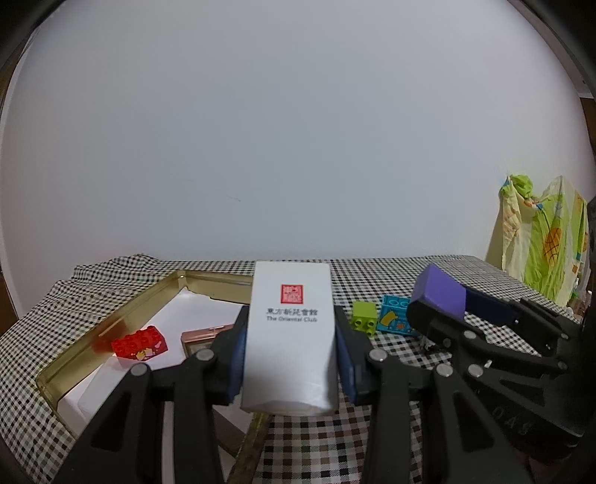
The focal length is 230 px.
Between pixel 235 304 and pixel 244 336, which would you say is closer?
pixel 244 336

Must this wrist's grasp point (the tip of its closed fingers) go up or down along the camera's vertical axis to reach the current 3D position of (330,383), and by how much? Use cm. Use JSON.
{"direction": "down", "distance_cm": 2.1}

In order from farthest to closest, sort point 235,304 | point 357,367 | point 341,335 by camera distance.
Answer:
point 235,304 → point 341,335 → point 357,367

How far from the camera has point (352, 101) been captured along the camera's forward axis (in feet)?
1.273

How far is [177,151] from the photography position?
15.53 inches

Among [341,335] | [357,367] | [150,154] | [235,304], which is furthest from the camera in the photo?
[150,154]

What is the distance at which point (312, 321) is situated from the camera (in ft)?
0.333

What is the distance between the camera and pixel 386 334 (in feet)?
0.801

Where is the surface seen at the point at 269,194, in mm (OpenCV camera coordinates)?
(-48, -114, 446)

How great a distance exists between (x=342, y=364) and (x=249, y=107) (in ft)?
1.498

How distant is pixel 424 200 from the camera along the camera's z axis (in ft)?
1.553

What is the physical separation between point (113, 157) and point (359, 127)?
55.6 cm

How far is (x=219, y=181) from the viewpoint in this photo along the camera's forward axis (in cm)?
42.8

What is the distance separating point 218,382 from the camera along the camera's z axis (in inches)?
2.64

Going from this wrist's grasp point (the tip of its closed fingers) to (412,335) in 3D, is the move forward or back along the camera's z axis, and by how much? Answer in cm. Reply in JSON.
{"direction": "forward", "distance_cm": 10.4}

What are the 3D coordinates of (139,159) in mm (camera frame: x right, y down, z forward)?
(-337, -203, 385)

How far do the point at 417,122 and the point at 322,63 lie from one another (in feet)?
0.820

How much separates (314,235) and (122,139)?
0.498m

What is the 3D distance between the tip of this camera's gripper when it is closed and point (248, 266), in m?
0.326

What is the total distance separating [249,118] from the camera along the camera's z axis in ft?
1.275

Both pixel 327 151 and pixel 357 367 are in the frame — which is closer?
pixel 357 367

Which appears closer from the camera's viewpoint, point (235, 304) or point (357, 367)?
point (357, 367)

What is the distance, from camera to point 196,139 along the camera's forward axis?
1.283ft

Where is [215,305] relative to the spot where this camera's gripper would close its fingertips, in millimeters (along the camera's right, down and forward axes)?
(-103, 36, 156)

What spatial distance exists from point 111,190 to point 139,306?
367 millimetres

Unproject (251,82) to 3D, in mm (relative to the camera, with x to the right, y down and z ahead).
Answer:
(-84, -339, 360)

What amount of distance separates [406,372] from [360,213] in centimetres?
44.0
